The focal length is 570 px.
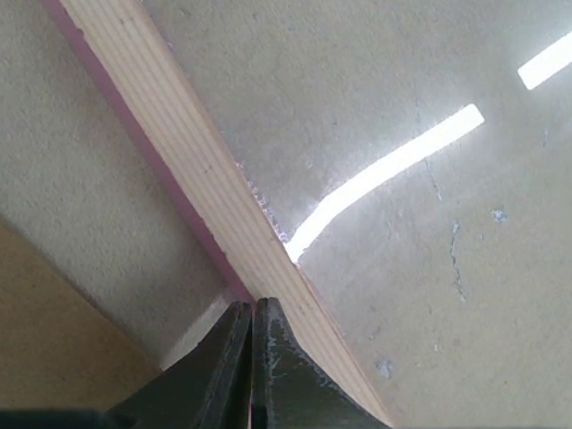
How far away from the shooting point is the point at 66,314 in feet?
0.478

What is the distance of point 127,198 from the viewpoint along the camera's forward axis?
15.1 centimetres

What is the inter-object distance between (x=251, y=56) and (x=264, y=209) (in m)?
0.044

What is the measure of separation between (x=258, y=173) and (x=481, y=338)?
0.111 metres

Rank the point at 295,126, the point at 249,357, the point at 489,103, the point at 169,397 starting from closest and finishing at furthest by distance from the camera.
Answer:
the point at 169,397, the point at 249,357, the point at 295,126, the point at 489,103

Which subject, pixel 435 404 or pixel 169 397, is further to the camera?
pixel 435 404

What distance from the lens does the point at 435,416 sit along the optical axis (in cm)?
20.7

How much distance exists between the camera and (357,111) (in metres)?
0.180

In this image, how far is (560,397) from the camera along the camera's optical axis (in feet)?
0.776

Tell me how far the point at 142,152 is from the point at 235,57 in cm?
4.0

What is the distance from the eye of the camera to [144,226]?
0.505 feet

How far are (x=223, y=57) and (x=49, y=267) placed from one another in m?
0.073

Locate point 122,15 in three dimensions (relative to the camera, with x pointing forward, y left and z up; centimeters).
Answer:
(12.9, 3.7, 4.5)

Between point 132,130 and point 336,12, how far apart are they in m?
0.075

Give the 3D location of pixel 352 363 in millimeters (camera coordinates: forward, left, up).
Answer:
(180, -21, -47)

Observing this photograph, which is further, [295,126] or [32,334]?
[295,126]

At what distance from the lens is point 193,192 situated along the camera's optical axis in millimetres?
144

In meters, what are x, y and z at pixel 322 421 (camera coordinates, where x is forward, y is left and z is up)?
(0.033, -0.002, -0.012)

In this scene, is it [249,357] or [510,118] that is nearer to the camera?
[249,357]

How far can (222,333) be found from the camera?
11.6cm

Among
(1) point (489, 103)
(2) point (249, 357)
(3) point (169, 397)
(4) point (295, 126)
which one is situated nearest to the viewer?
(3) point (169, 397)

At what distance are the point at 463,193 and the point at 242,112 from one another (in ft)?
0.288

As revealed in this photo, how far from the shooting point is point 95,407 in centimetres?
15.1
